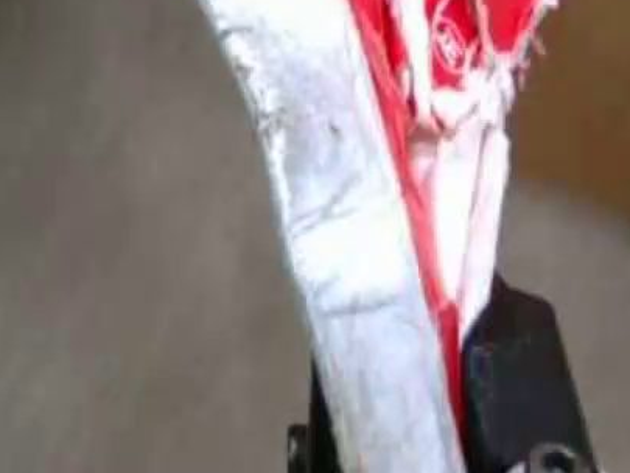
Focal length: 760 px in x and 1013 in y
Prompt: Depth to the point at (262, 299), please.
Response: It's roughly 41.2 centimeters from the lens.

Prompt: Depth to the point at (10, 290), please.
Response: It's roughly 34.1 centimeters from the lens.

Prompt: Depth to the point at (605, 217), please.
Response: It's roughly 66.1 centimeters from the lens.

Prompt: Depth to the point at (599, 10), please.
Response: It's roughly 54.5 centimeters from the lens.

